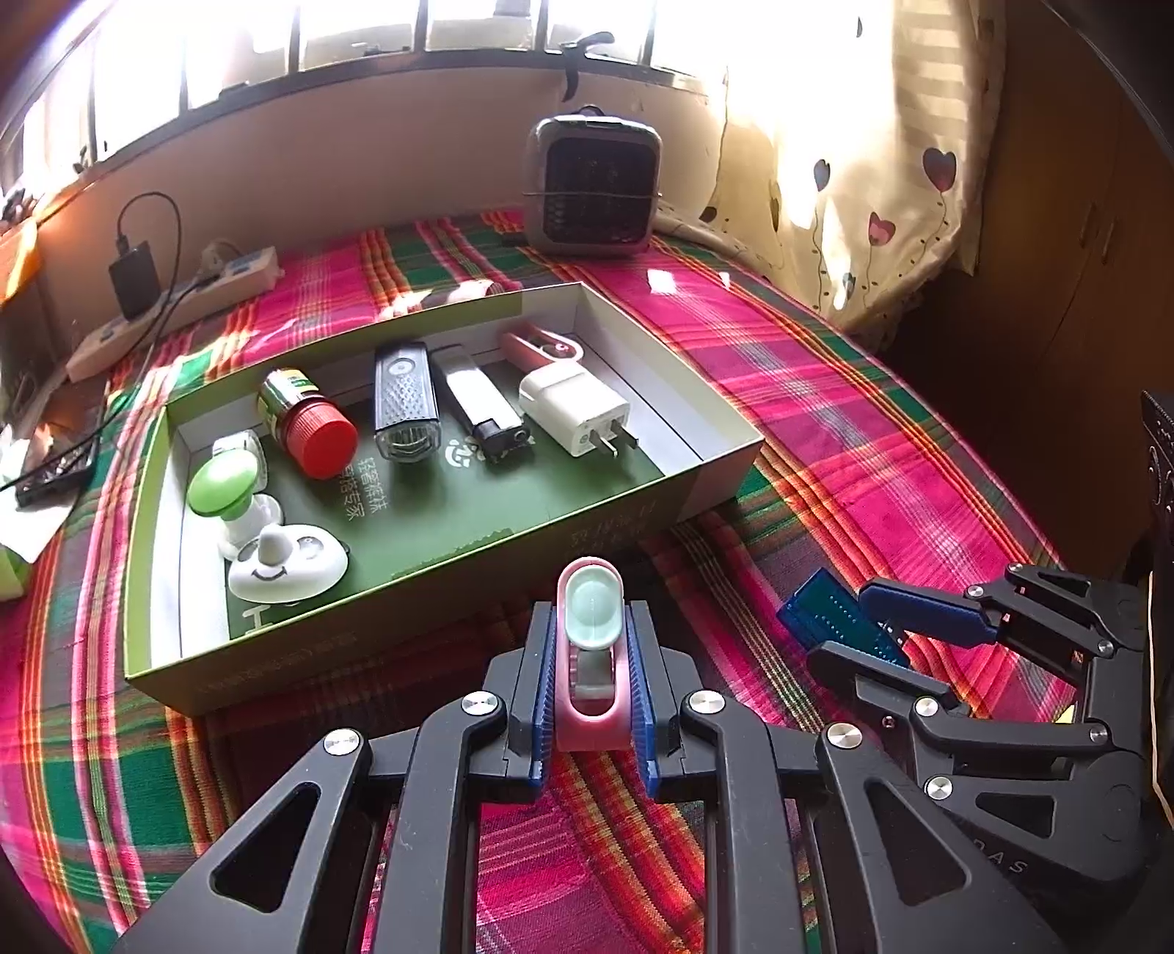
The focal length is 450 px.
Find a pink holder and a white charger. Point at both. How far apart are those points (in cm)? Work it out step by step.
Pink holder: pixel (580, 730), depth ≈ 9.7 cm
White charger: pixel (572, 405), depth ≈ 18.8 cm
Difference in the image plane ≈ 9.4 cm
Depth difference = 18.8 - 9.7 = 9.1 cm
Straight-line distance = sqrt(difference in the image plane^2 + depth difference^2) = sqrt(9.4^2 + 9.1^2) = 13.1 cm
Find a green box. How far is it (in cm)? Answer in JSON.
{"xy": [446, 534], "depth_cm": 16.4}
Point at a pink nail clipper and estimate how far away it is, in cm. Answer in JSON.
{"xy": [593, 690], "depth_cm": 10.2}
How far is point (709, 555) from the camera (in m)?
0.17
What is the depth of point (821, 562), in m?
0.18
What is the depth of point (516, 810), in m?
0.11
